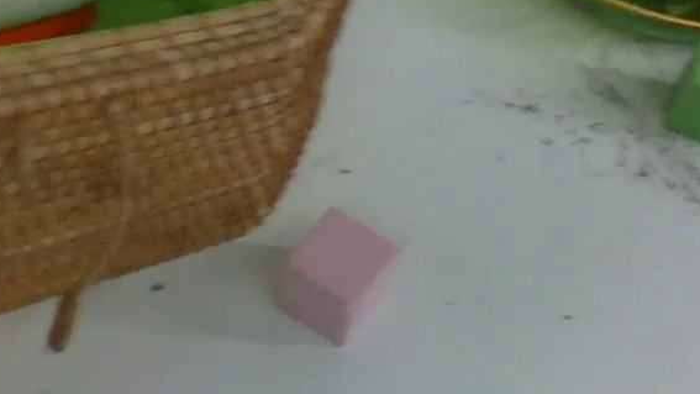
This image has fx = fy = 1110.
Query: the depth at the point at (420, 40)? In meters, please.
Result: 0.599
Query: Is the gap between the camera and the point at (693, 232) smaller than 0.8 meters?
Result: Yep
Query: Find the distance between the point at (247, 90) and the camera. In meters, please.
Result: 0.393
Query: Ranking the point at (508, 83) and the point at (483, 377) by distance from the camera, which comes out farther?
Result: point at (508, 83)
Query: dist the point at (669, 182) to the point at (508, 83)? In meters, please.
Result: 0.098
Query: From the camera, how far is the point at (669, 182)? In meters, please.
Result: 0.570
